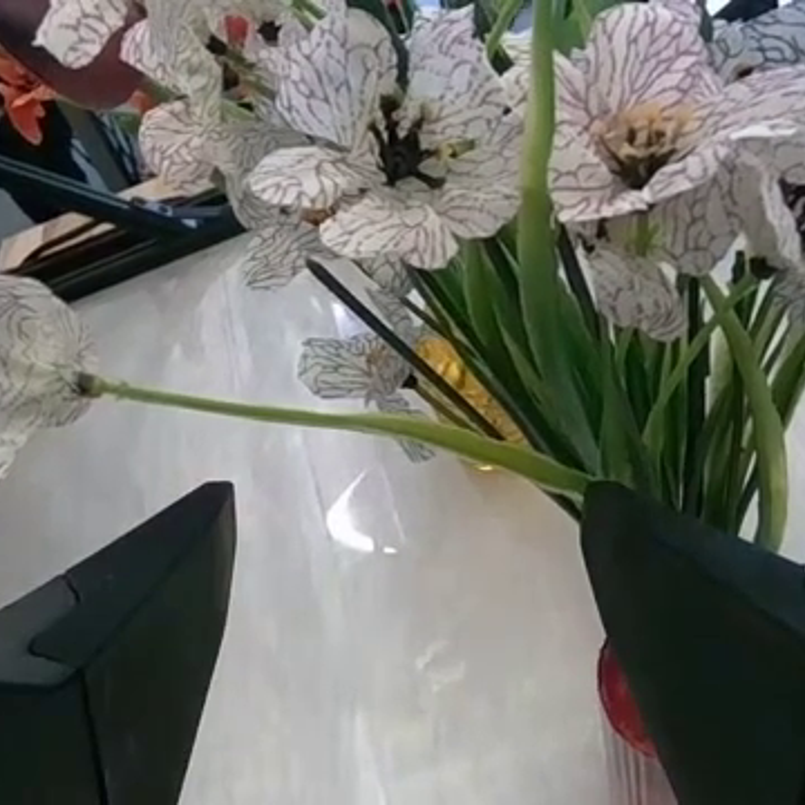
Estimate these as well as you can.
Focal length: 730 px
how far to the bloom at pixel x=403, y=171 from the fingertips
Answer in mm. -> Around 51 mm.
